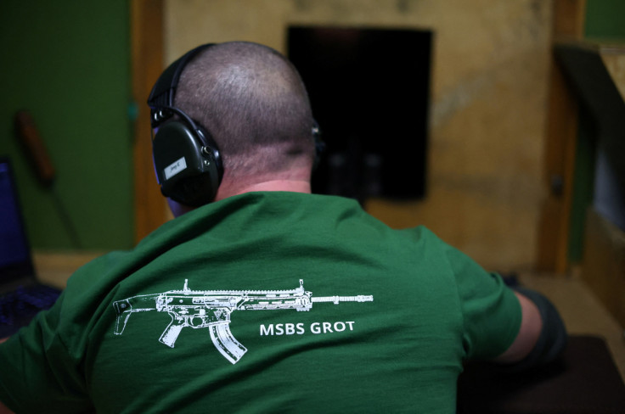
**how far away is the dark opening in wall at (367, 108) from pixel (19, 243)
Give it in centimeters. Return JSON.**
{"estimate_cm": 75}

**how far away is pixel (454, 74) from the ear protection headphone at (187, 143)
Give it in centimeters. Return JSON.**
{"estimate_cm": 94}

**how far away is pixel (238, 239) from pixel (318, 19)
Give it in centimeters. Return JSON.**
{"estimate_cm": 97}

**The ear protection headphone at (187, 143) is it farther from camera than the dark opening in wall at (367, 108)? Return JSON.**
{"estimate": false}

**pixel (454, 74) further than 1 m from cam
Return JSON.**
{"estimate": true}

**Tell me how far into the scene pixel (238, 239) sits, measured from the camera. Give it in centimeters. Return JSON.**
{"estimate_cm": 98}

